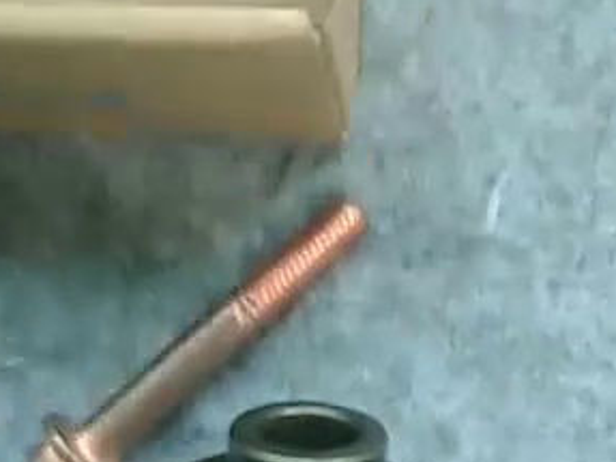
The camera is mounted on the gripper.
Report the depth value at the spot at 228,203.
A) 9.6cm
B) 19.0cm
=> B)
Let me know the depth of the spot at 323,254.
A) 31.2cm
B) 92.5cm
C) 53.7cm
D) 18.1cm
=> D)
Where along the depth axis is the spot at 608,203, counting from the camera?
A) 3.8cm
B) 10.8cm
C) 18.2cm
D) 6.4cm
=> C)
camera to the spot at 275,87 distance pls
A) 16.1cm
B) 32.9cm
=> A)
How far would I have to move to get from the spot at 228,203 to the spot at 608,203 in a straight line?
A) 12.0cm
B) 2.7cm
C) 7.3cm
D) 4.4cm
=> C)
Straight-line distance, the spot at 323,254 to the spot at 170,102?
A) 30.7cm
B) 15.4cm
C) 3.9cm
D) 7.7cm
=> C)
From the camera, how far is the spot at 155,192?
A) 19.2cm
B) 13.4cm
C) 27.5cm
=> A)
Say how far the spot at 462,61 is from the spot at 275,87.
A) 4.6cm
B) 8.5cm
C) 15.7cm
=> A)
